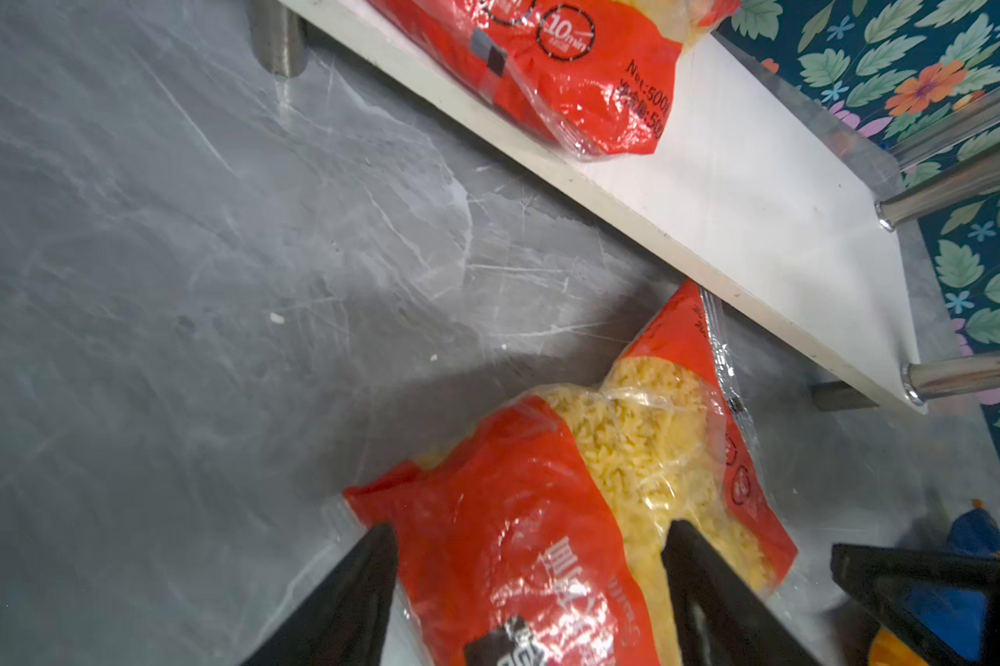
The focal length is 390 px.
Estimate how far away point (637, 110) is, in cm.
15.1
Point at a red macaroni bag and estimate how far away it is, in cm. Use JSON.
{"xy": [548, 45], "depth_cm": 14.4}
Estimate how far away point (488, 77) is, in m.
0.15
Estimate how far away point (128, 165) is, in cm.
16.1
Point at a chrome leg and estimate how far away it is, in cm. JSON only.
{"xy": [277, 28], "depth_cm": 17.9}
